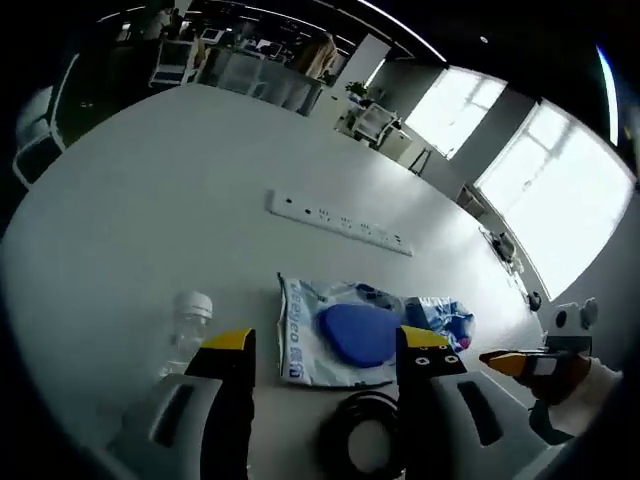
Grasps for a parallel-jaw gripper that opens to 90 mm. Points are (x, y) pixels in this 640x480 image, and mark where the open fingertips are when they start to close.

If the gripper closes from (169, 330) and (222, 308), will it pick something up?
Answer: Yes

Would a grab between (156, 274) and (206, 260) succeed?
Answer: No

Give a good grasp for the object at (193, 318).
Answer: [[166, 324], [224, 317]]

